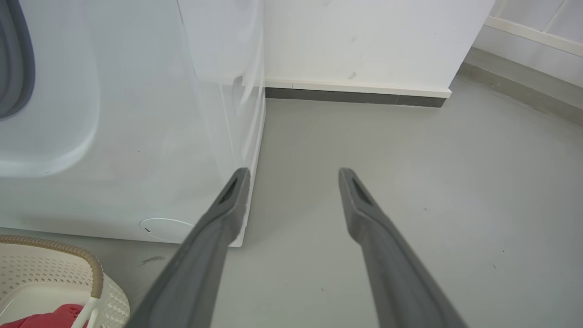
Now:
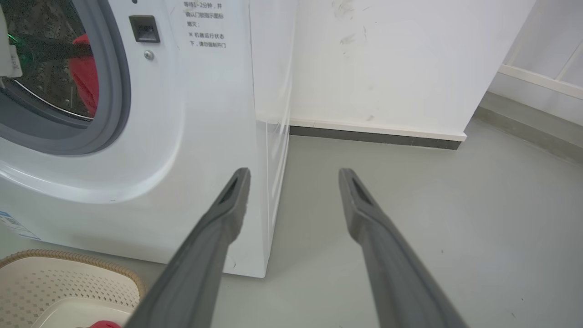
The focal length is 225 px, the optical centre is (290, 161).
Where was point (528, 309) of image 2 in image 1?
[510, 261]
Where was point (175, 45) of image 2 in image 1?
out of view
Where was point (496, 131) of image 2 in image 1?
[481, 88]
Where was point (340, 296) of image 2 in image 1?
[323, 260]
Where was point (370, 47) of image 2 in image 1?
out of view
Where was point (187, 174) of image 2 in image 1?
[122, 131]
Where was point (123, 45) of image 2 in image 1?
out of view
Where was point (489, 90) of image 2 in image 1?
[474, 45]
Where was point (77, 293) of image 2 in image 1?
[37, 278]
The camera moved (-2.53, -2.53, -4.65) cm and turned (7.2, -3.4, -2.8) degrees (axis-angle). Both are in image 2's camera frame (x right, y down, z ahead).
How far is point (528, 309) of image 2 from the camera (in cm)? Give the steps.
In image 1: (510, 261)
Lens distortion: too large to triangulate
Depth ≈ 44.8 cm
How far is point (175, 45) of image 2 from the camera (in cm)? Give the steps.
In image 1: out of view, so can't triangulate
Depth ≈ 18.4 cm
